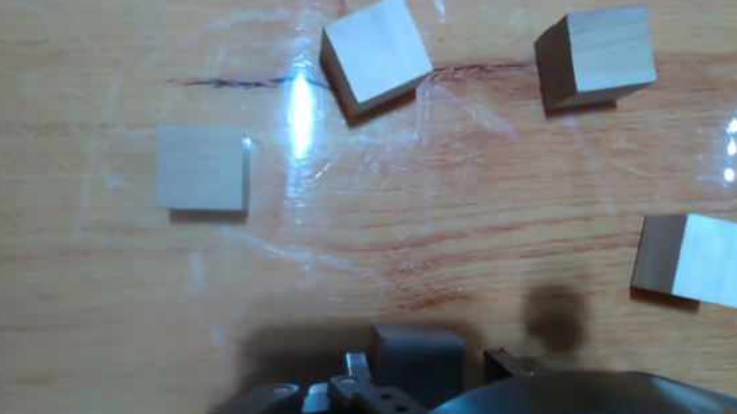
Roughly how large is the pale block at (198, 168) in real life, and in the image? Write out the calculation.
Real size ≈ 3.1 cm
Endpoints: (157, 168), (248, 168)
Size in pixels = 248 − 157 = 91 px
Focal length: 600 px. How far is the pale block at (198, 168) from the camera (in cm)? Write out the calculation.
Distance from the camera = focal length × real size ÷ size in pixels = 600 × 3.1 ÷ 91 = 20.4 cm
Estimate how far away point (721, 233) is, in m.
0.22
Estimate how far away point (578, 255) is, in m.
0.25
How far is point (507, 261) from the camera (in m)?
0.25
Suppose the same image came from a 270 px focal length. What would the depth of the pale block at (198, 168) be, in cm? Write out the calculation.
Distance from the camera = focal length × real size ÷ size in pixels = 270 × 3.1 ÷ 91 = 9.2 cm
